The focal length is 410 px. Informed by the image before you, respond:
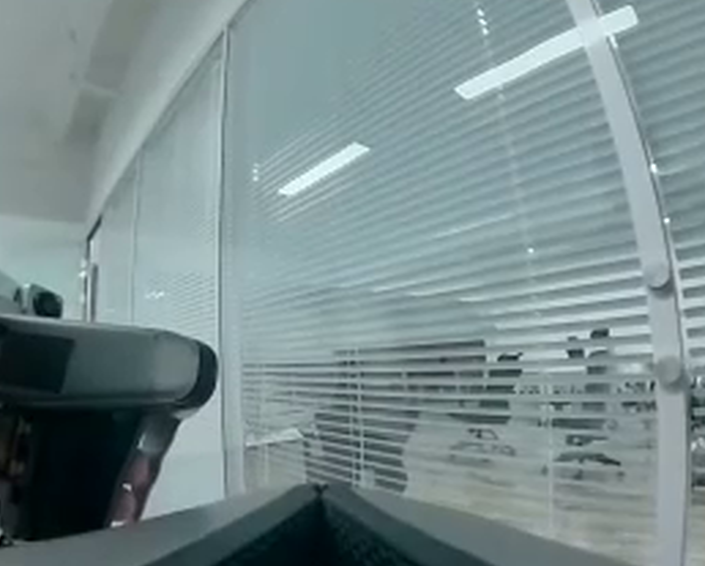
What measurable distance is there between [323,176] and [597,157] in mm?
461

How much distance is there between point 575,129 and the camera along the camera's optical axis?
0.404m

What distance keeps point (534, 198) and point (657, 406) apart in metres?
0.248

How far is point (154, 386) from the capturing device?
10.8cm

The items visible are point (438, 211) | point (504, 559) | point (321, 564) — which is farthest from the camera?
point (438, 211)

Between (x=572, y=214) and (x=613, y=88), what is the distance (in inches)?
5.58

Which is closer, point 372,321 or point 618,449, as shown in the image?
point 618,449

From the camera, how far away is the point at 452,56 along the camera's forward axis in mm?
536

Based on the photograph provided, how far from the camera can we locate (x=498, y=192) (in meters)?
0.477

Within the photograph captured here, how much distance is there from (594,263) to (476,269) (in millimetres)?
144

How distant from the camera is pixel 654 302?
1.101 ft

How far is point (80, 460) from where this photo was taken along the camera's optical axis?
108 mm

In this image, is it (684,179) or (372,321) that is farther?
(372,321)

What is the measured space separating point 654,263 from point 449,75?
366mm

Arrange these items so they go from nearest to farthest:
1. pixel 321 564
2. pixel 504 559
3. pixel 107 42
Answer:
pixel 504 559 < pixel 321 564 < pixel 107 42

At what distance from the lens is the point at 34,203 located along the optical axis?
2.384 metres

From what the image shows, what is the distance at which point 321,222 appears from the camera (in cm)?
72.1

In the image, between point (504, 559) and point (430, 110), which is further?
point (430, 110)

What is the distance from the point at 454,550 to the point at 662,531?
390 mm

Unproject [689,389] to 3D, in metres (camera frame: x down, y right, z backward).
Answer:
(0.091, 0.299, -0.303)

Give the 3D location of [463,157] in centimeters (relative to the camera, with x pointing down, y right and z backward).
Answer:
(-16.4, 14.4, -51.9)

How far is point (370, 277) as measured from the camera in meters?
0.626

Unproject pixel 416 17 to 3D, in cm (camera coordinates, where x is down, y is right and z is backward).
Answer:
(-41.8, 10.4, -58.9)
